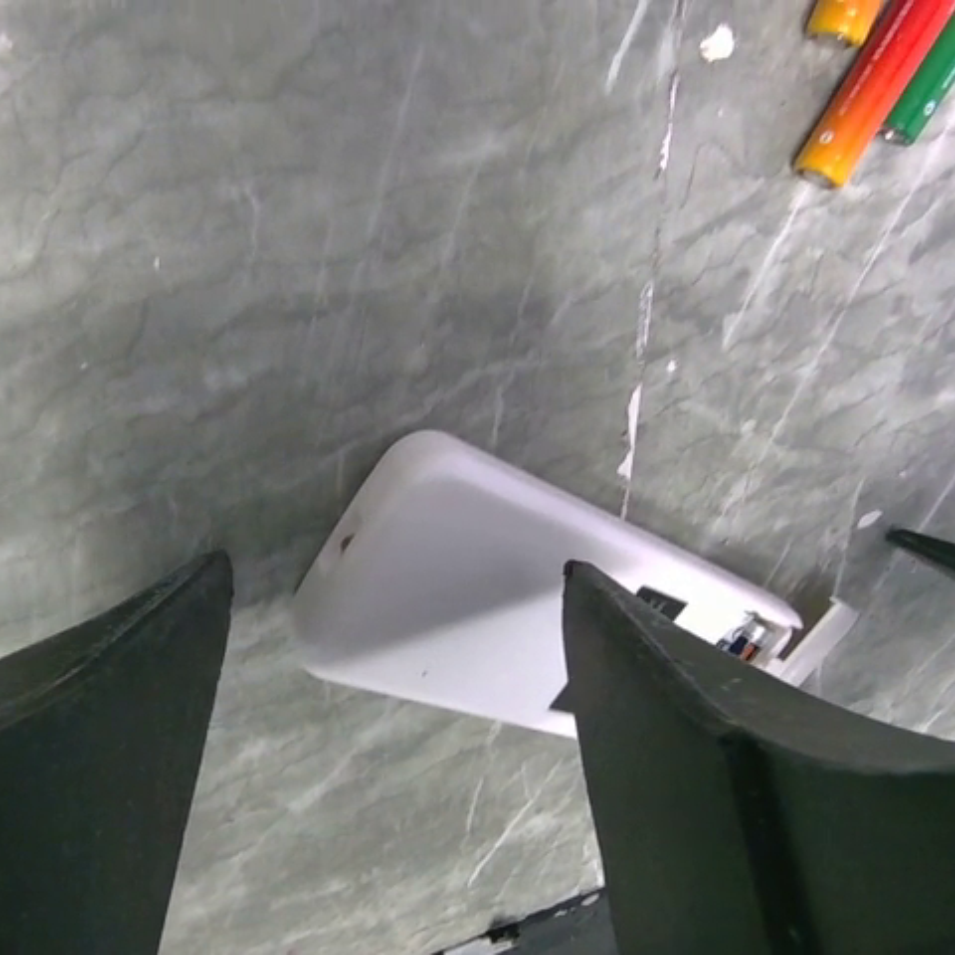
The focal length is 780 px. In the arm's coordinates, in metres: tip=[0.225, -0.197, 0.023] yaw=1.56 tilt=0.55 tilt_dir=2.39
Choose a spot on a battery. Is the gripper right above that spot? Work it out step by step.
Battery: at (910, 28)
Spot straight below the gripper: (396, 575)
Offset right in the picture ≈ 0.101 m
Offset up in the picture ≈ 0.094 m
Picture right, in the arm's axes = (cos(yaw), sin(yaw)) = (cos(1.56), sin(1.56)) = (0.011, 1.000)
Picture up, in the arm's axes = (-sin(yaw), cos(yaw)) = (-1.000, 0.011)
Move = offset right × picture right + offset up × picture up = 0.101 × (0.011, 1.000) + 0.094 × (-1.000, 0.011) = (-0.093, 0.102) m
Target = tip + move = (0.225, -0.197) + (-0.093, 0.102) = (0.132, -0.095) m
Distance to move = √((-0.093)² + 0.102²) = 0.138 m
Lined up (within 0.02 m)? 0.138 ≥ 0.02, so no
